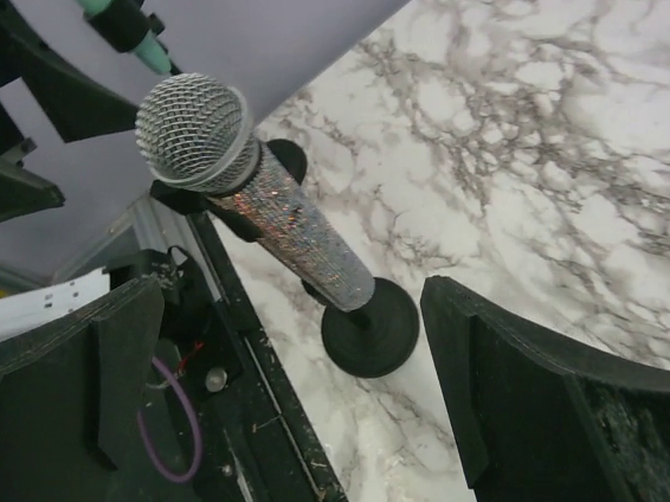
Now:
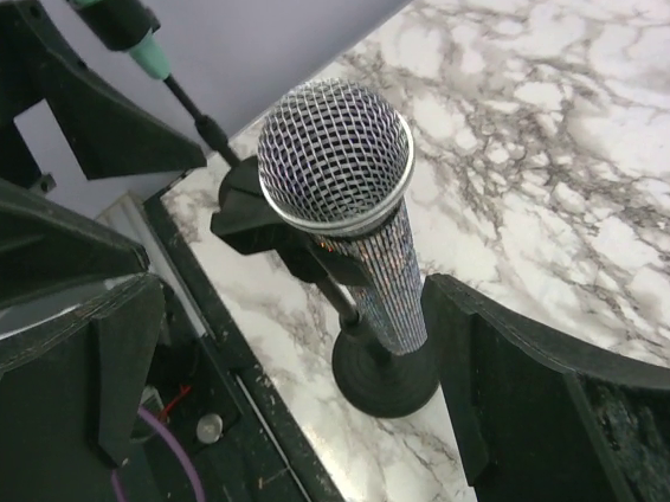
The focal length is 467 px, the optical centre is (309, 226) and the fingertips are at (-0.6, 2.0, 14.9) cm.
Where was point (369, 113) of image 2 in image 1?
[198, 98]
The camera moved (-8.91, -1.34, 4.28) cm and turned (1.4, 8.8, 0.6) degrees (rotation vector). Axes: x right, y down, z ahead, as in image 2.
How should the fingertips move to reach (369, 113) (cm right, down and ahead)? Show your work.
In image 1: (198, 98)
Lens distortion: small
With the camera's turn undone = (198, 98) rotated by (-1.4, -8.8, -0.6) degrees = (118, 106)
Disparity in x = 118 − 369 = -251 px
Pixels from centre = 118 − 309 = -191 px
Depth = (focal length × move right − pixels from centre × move ahead) ÷ disparity = (467 × (-8.91) − (-191) × 4.28) ÷ (-251) = (-4160.97 − (-817.48)) ÷ (-251) = -3343.49 ÷ (-251) = 13.3 cm
Right of the camera = (x − centre x) × depth ÷ focal length = (369 − 309) × 13.3 ÷ 467 = 1.7 cm
Down from the camera = (y − centre y) × depth ÷ focal length = (113 − 226) × 13.3 ÷ 467 = -3.2 cm
From the fingertips = (right, down, depth) − fingertips = (1.7, -3.2, 13.3) − (-0.6, 2.0, 14.9) = (2.3, -5.2, -1.6) cm
Between the fingers? no
